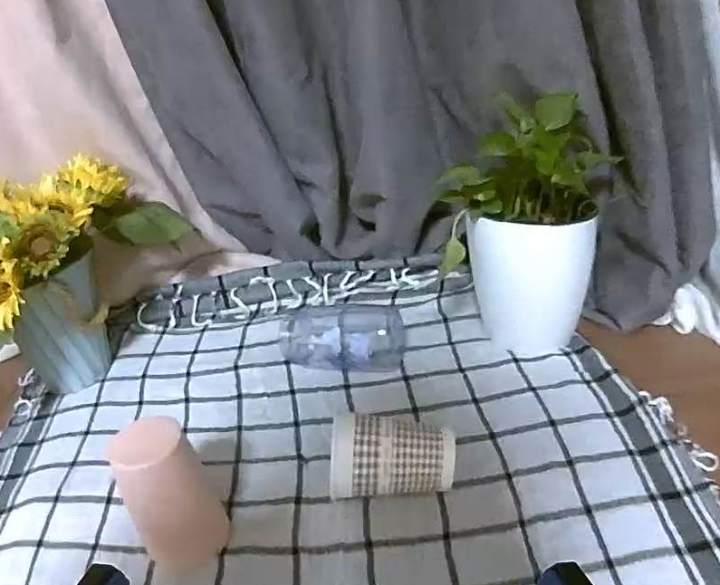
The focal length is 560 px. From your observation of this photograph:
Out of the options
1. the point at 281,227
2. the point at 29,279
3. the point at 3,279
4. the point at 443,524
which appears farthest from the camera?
the point at 281,227

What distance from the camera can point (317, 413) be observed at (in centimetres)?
52.9

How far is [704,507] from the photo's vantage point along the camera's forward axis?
0.36 m

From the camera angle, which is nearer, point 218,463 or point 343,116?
point 218,463

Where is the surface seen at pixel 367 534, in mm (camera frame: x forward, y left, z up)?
(388, -7, -180)

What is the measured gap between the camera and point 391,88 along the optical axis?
1.930ft

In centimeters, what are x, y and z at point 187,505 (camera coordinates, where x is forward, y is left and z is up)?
(35.7, 12.2, -14.7)

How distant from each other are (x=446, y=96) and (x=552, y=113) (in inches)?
6.48

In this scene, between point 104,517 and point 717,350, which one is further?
point 717,350

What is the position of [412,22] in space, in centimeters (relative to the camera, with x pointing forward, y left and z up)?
(60.3, -6.3, 32.4)

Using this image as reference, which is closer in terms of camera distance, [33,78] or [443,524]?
[443,524]

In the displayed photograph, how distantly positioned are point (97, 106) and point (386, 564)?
1.988 ft

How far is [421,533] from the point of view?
383 mm

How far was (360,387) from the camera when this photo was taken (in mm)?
560

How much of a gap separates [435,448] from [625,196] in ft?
1.27

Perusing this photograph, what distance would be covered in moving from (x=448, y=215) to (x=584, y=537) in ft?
1.55

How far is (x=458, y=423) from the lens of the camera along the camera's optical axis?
19.46 inches

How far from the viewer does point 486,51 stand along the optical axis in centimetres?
58.0

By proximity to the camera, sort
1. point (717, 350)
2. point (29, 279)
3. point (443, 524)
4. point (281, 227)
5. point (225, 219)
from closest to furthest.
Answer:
point (443, 524) → point (29, 279) → point (717, 350) → point (281, 227) → point (225, 219)

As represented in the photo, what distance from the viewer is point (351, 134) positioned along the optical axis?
66.6 cm

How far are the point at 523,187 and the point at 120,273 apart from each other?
1.699 ft

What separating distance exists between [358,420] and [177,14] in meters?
0.48

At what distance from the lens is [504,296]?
56.4 cm
